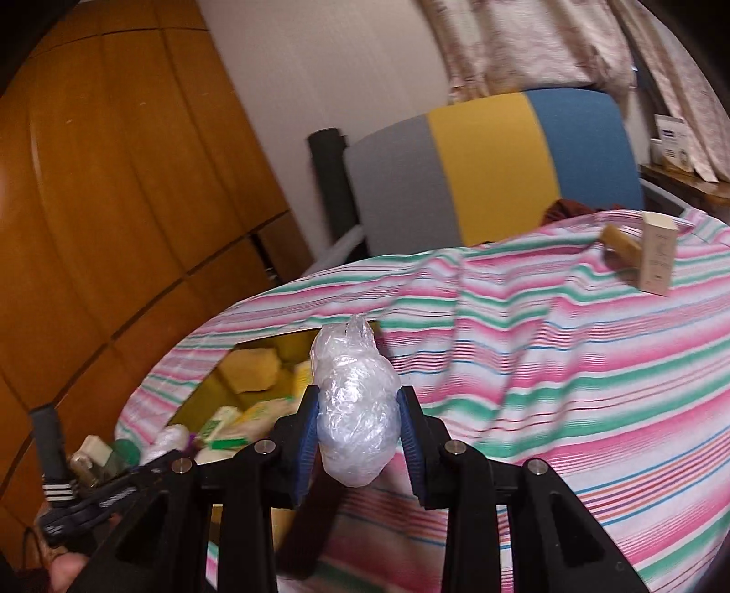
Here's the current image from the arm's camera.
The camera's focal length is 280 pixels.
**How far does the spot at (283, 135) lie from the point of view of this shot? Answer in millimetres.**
1179 mm

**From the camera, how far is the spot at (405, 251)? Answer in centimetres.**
101.4 cm

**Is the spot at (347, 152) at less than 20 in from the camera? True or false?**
false

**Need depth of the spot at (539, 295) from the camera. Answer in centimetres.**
30.5 cm

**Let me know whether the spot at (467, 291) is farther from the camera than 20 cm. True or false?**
true

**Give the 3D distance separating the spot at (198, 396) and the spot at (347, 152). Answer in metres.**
1.011 m

